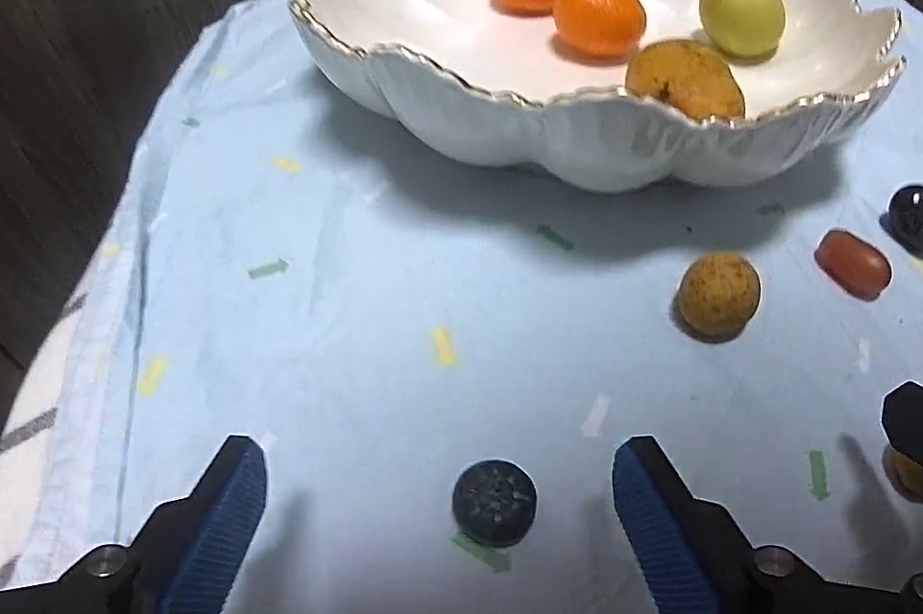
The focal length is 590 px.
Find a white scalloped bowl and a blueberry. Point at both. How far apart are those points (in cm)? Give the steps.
White scalloped bowl: pixel (399, 21), depth ≈ 28.9 cm
Blueberry: pixel (495, 493), depth ≈ 13.5 cm
Difference in the image plane ≈ 19.4 cm
Depth difference = 28.9 - 13.5 = 15.4 cm
Distance = sqrt(difference in the image plane^2 + depth difference^2) = sqrt(19.4^2 + 15.4^2) = 24.8 cm
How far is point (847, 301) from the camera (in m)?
0.170
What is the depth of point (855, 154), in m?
0.222
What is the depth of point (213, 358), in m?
0.180
